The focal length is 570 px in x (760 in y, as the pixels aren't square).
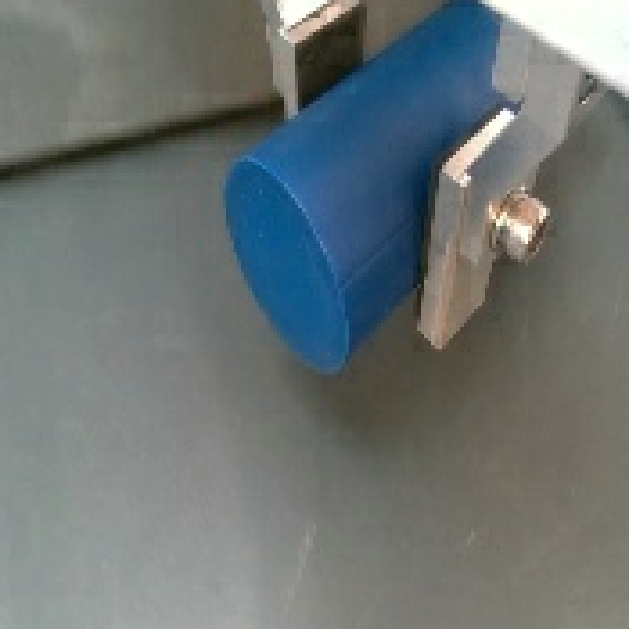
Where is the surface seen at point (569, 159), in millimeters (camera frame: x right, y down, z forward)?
(101, -46, 220)

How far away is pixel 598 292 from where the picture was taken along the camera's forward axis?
188 millimetres

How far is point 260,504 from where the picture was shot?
15.4cm

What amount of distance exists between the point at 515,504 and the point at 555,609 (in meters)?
0.02

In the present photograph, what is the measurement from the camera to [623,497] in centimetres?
15.3

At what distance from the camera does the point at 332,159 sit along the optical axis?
11.7cm

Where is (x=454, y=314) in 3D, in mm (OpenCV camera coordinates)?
(32, 0, 128)

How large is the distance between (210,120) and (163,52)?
0.03 meters

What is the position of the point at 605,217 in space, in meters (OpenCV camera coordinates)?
(0.109, -0.027, 0.205)

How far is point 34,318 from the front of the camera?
18.6cm

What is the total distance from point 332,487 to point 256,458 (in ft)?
0.07

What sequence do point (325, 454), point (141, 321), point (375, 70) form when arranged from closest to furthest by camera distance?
point (375, 70)
point (325, 454)
point (141, 321)

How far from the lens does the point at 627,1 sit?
6.6 cm

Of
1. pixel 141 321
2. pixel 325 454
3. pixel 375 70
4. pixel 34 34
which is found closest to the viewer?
pixel 375 70

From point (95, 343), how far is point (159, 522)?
53 mm

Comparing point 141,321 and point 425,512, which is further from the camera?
point 141,321

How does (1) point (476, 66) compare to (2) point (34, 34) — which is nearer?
(1) point (476, 66)

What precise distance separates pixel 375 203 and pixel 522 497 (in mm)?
81

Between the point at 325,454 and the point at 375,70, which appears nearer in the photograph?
the point at 375,70

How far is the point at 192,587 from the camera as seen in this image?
0.14m

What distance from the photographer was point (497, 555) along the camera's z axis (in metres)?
0.15

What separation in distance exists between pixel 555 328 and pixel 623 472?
41mm

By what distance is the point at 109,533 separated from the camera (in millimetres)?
151
